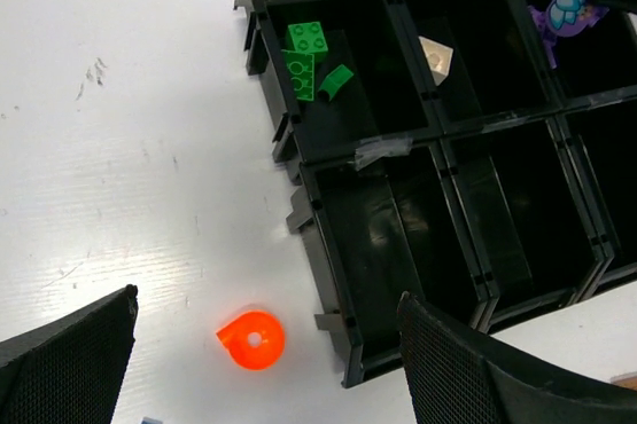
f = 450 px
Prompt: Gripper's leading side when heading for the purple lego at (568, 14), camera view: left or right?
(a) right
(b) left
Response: a

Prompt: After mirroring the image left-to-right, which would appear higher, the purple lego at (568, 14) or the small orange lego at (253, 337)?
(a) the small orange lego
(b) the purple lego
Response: b

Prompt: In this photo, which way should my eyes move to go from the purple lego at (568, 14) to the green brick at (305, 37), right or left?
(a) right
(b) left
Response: b

